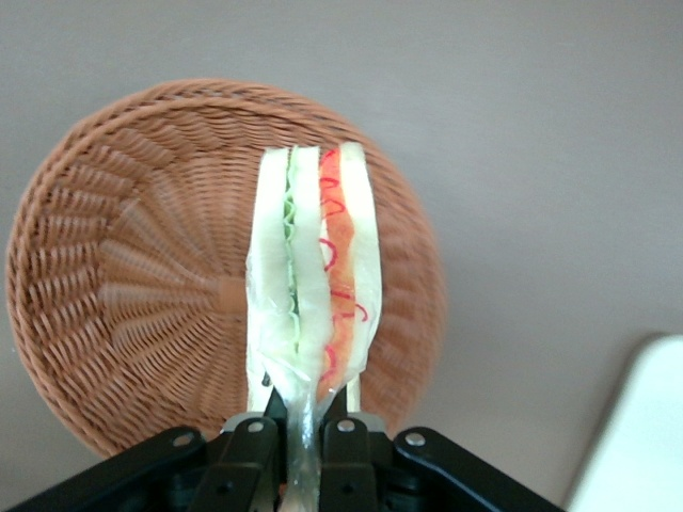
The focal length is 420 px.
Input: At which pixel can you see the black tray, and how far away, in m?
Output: Not in view
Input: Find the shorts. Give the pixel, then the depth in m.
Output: Not in the image
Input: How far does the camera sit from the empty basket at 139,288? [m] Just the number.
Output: 0.317
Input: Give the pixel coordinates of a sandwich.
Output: 315,277
